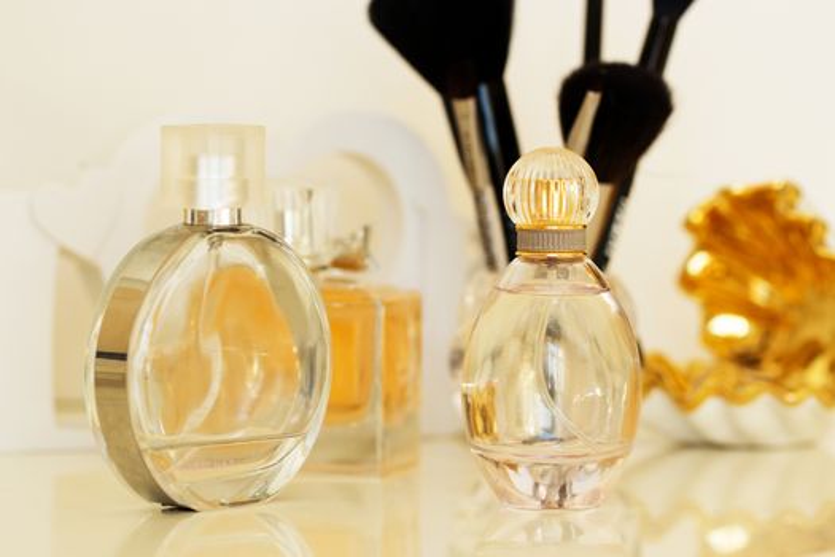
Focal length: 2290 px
The width across the gold bottle cap located at (x=551, y=201) works out to 1.2 inches.
In real life, the perfume bottle located at (x=210, y=339) is about 4.8 inches long.
Width-wise, the black brush handle located at (x=498, y=147) comes in at 0.5 inches.
Judging from the image, the square perfume bottle located at (x=358, y=344) is about 4.0 inches long.
A grasp on the frosted glass stopper located at (x=212, y=164) requires a jaw opening of about 1.3 inches.
Measured from the camera, the square perfume bottle located at (x=358, y=344) is 31.2 inches away.
The makeup brush located at (x=614, y=131) has a width of 1.3 inches.
The depth at the makeup brush located at (x=614, y=131) is 31.2 inches.
